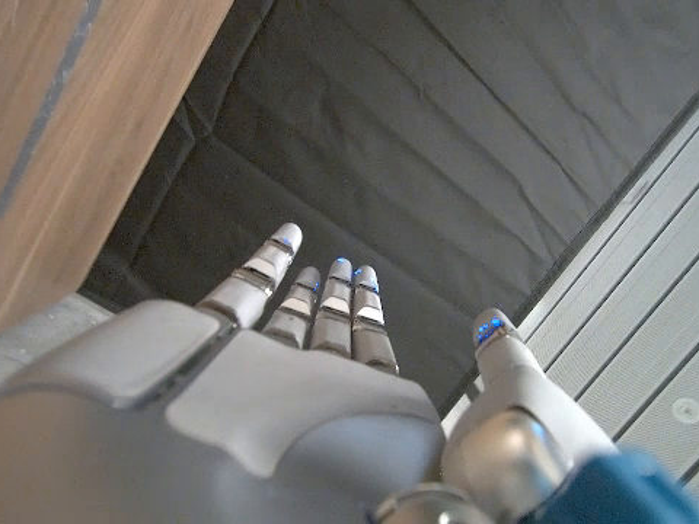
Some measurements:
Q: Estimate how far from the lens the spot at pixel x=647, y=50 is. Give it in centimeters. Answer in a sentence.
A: From the viewpoint of this photo, the spot at pixel x=647, y=50 is 61.5 centimetres away.
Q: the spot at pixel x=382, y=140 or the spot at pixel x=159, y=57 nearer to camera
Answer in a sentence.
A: Comparing the spot at pixel x=382, y=140 and the spot at pixel x=159, y=57, the smaller distance from the camera belongs to the spot at pixel x=159, y=57.
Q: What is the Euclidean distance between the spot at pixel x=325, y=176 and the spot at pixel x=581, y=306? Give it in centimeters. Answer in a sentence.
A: In the real scene, the spot at pixel x=325, y=176 and the spot at pixel x=581, y=306 are separated by 142.0 centimetres, point to point.
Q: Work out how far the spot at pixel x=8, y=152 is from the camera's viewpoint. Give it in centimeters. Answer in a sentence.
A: The z-distance from the camera to the spot at pixel x=8, y=152 is 37.1 centimetres.
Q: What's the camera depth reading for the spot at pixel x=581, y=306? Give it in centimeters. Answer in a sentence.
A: In camera coordinates, the spot at pixel x=581, y=306 has a depth of 142.3 centimetres.
